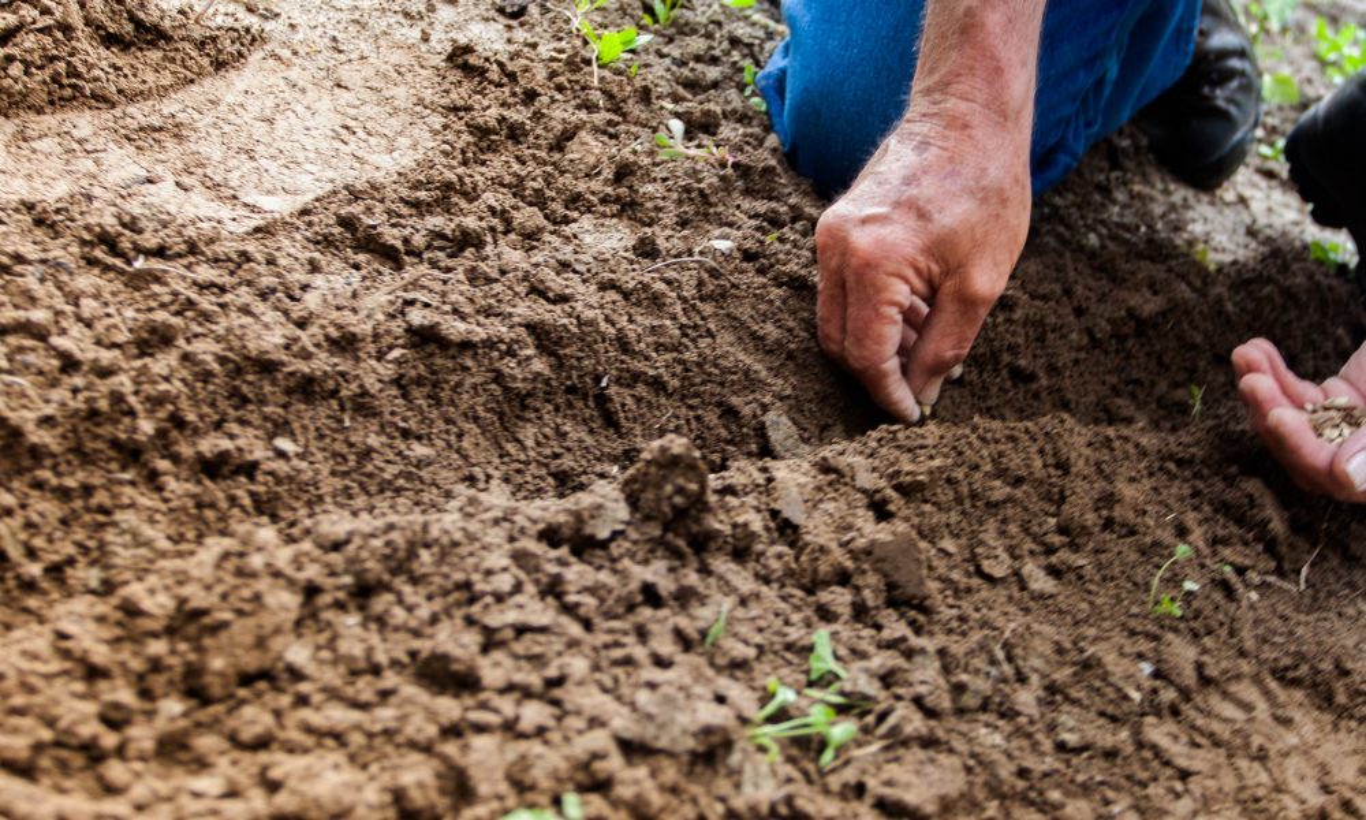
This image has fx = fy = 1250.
Would the green seedling at pixel (814, 712) make it through a 60mm-wide passage? Answer yes or no. Answer: yes
how far away is the green seedling at pixel (814, 712) from the camera in this shot
Use millimetres. Just the number. Answer: 503
